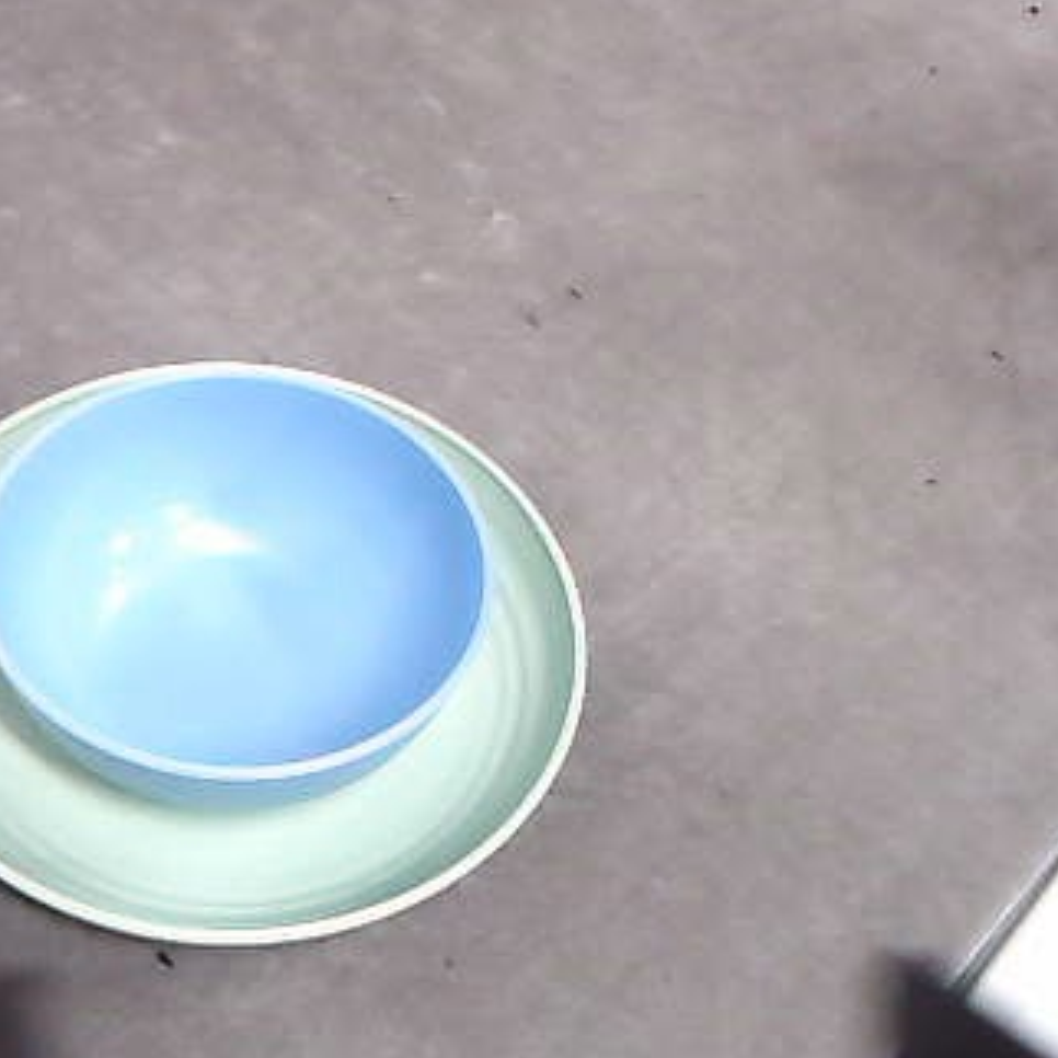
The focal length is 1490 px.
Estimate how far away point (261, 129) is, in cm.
58.9
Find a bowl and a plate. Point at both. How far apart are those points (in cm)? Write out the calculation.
Bowl: pixel (225, 576), depth: about 45.3 cm
Plate: pixel (491, 760), depth: about 42.5 cm
Difference across the image: about 9.7 cm
Depth difference = 45.3 - 42.5 = 2.8 cm
Straight-line distance = sqrt(difference across the image^2 + depth difference^2) = sqrt(9.7^2 + 2.8^2) = 10.1 cm
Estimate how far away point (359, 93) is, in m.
0.613
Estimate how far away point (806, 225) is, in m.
0.606
